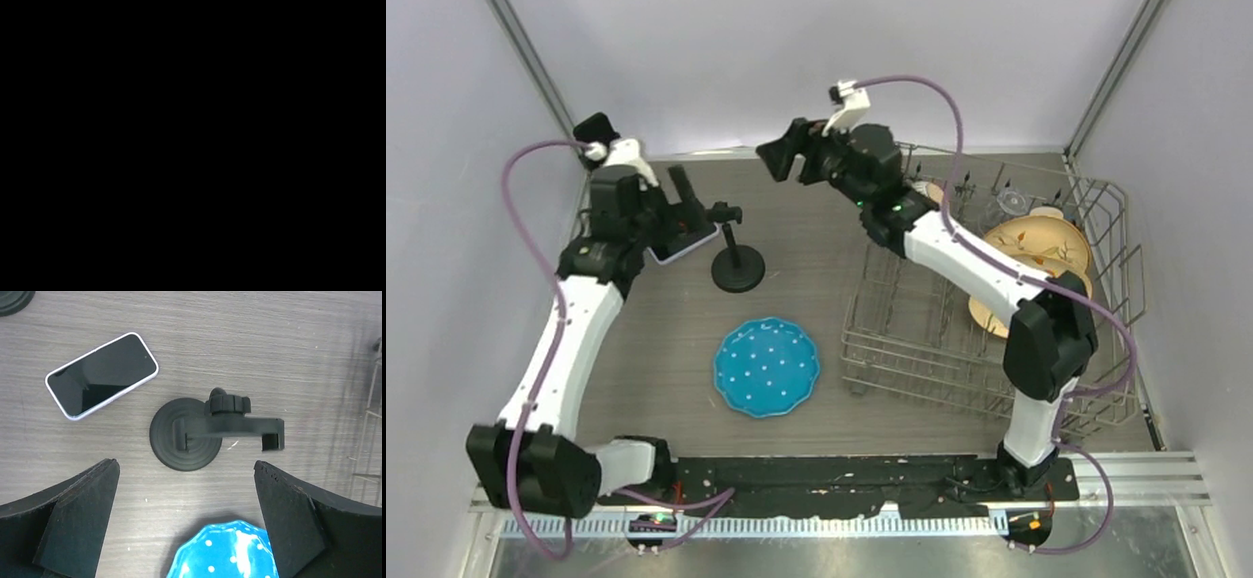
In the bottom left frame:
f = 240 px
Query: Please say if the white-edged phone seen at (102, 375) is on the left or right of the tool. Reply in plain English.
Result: The white-edged phone seen at (102, 375) is positioned to the gripper's left.
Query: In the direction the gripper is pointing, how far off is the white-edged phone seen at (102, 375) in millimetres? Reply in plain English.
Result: The approach depth from the fingertips to the white-edged phone seen at (102, 375) is about 203 millimeters.
